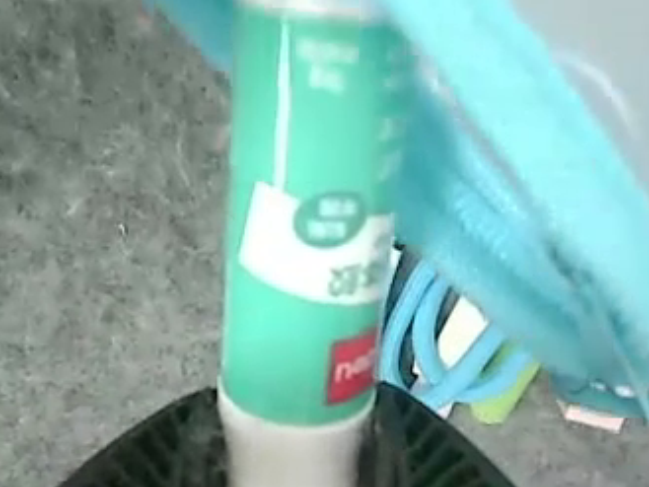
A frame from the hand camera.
Say the depth of the green glue stick at (310,198). I'd say 4.1 inches.
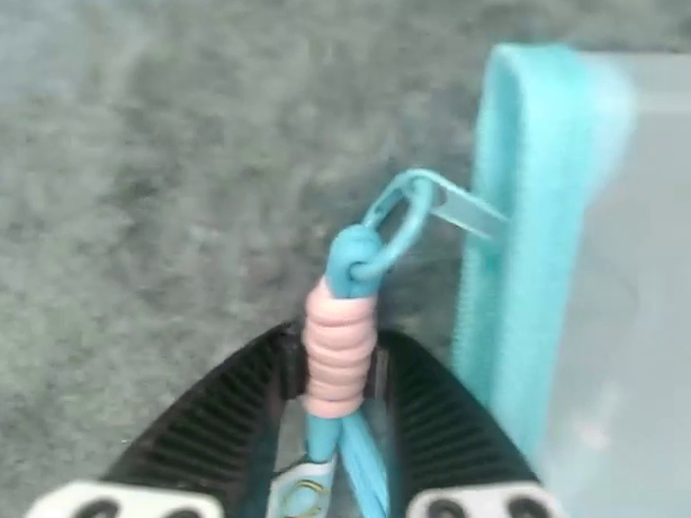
Say the depth of point (129,184). I'd say 4.0 inches.
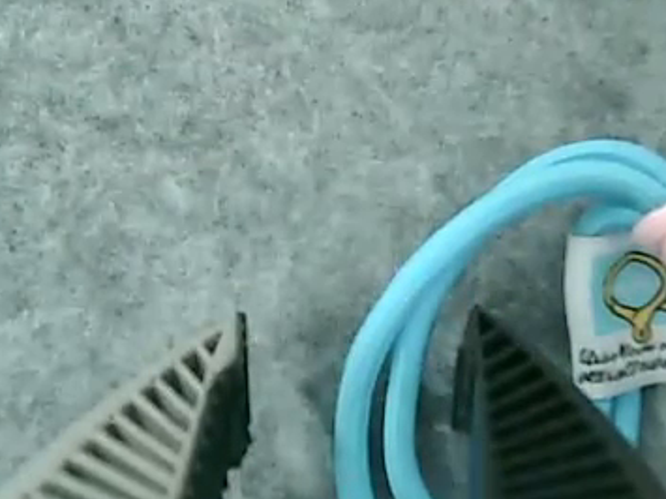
Say the depth of the small white tag at (648,317). I'd say 5.5 inches.
